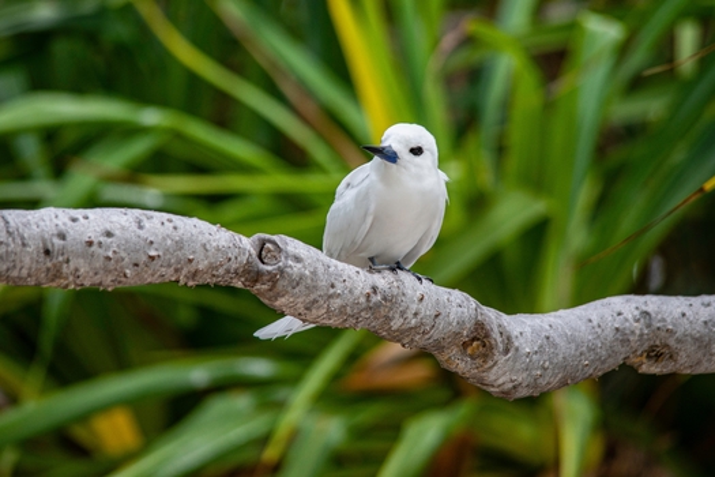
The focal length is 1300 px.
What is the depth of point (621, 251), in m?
1.291
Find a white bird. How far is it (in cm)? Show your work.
Position in the image: (384, 209)
Opposite edges: (275, 337), (433, 138)
Apparent span = sqrt((433 - 275)^2 + (337 - 138)^2) = 254 px
Actual span: about 19.0 cm
Depth = focal length * actual span / apparent span = 1300 * 19.0 / 254 = 97.2 cm
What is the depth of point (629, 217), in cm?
131.1
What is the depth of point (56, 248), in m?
0.648
